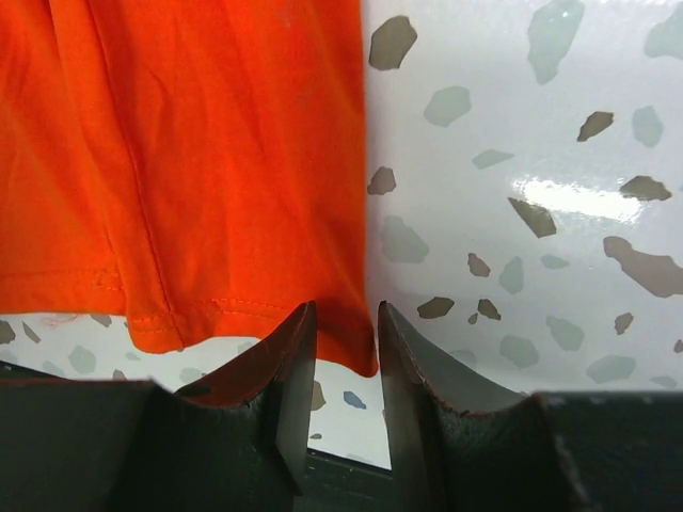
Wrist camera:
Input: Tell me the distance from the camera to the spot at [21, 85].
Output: 16.0 centimeters
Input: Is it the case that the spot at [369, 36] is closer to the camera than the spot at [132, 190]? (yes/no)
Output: yes
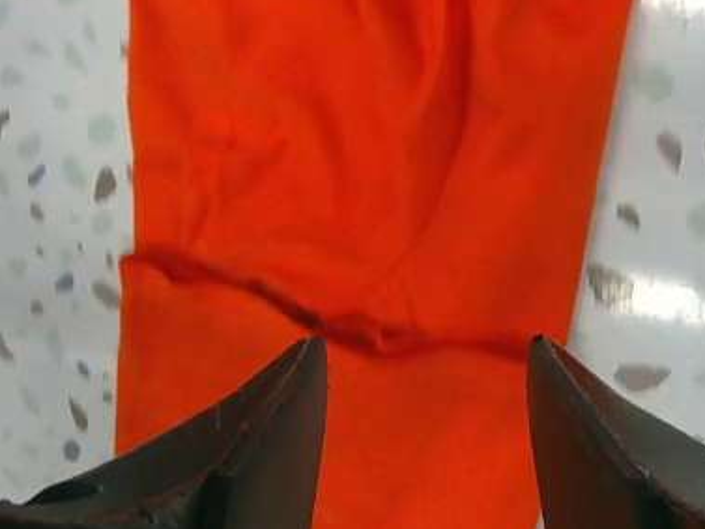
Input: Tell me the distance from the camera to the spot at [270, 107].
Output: 31.1 centimeters
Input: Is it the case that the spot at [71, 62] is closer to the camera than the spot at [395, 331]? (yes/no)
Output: no
